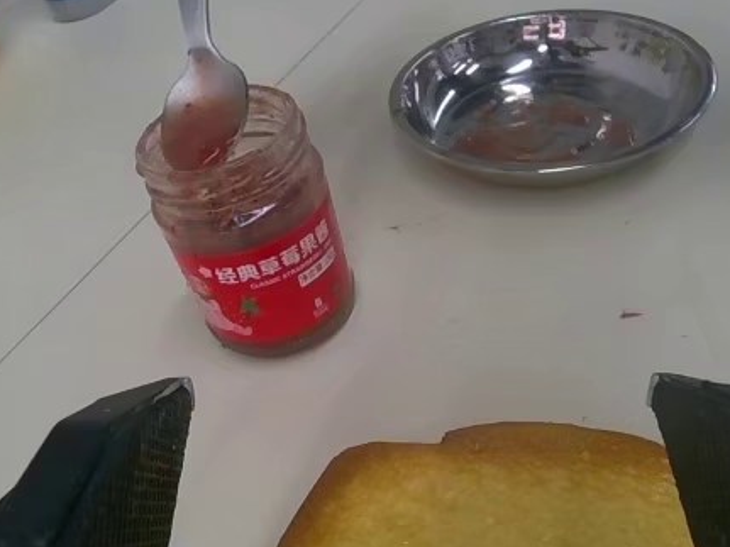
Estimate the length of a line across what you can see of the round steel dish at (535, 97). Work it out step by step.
Physical size ~ 14.1 cm
Edges: (390, 110), (716, 83)
Apparent size = sqrt((716 - 390)**2 + (110 - 83)**2) = 327 px
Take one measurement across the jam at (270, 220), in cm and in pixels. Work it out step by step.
Physical size ~ 5.5 cm
Edges: (174, 255), (331, 199)
Apparent size = sqrt((331 - 174)**2 + (255 - 199)**2) = 167 px
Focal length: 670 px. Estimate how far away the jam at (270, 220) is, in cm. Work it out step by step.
Distance from the camera = focal length * physical size / apparent size = 670 * 5.5 / 167 = 22.1 cm
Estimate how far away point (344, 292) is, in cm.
24.9
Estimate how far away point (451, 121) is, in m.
0.326
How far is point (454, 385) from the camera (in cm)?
23.0
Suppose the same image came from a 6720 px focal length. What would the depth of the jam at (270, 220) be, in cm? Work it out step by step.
Distance from the camera = focal length * physical size / apparent size = 6720 * 5.5 / 167 = 221.3 cm
